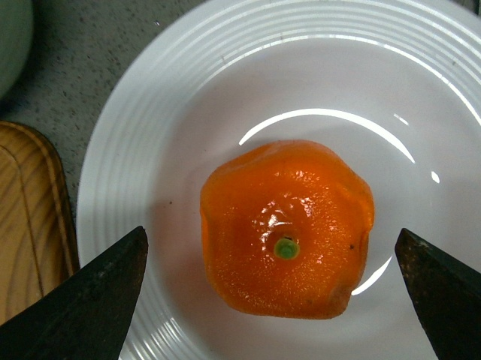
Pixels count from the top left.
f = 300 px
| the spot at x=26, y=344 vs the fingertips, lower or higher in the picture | Lower. |
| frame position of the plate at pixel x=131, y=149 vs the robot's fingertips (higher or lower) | Higher. |
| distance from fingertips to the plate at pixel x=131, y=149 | 77 mm. |
